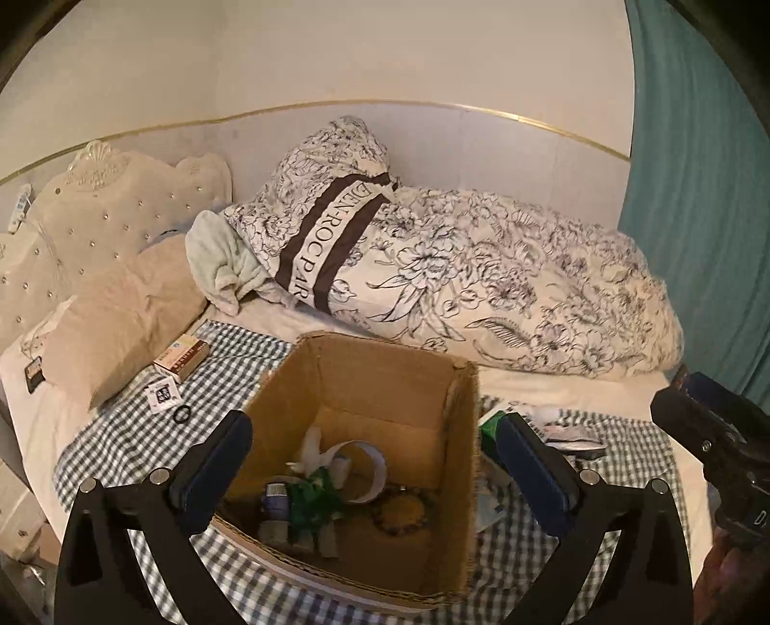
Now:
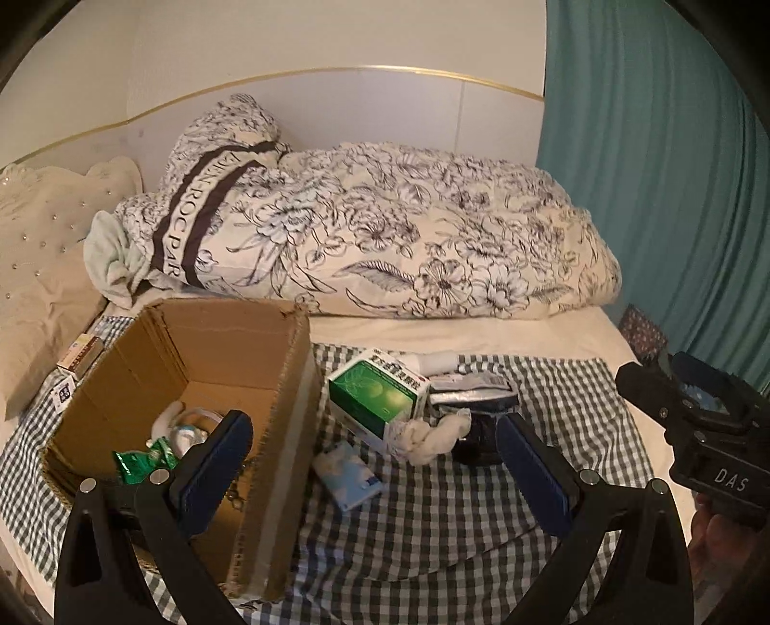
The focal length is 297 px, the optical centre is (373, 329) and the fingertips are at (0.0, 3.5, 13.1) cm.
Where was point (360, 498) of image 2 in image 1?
[489, 523]
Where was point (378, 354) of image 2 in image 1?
[512, 406]
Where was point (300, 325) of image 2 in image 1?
[476, 382]
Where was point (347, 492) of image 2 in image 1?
[481, 517]
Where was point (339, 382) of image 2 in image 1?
[484, 428]
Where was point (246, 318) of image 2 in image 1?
[414, 365]
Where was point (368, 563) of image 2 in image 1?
[493, 574]
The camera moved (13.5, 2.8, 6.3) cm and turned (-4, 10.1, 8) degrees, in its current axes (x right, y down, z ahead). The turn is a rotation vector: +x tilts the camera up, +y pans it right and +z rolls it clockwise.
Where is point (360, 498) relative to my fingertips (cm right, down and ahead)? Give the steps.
Same point in image 1: (489, 523)
Lens distortion: too large to triangulate
Depth ≈ 27.0 cm
Right of the camera ≈ -1.3 cm
Down from the camera ≈ 17.4 cm
Offset = (right, down, depth) - fingertips = (-1.3, 17.4, 27.0) - (0.0, 3.5, 13.1) = (-1.3, 13.9, 13.9) cm
Between the fingers? no
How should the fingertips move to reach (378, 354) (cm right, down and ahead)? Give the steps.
Same point in image 1: (512, 406)
Lens distortion: too large to triangulate
Depth ≈ 35.6 cm
Right of the camera = (x - centre x) × depth / focal length = (378 - 373) × 35.6 / 297 = 0.6 cm
Down from the camera = (y - centre y) × depth / focal length = (354 - 329) × 35.6 / 297 = 3.0 cm
Offset = (right, down, depth) - fingertips = (0.6, 3.0, 35.6) - (0.0, 3.5, 13.1) = (0.6, -0.5, 22.5) cm
Between the fingers? no
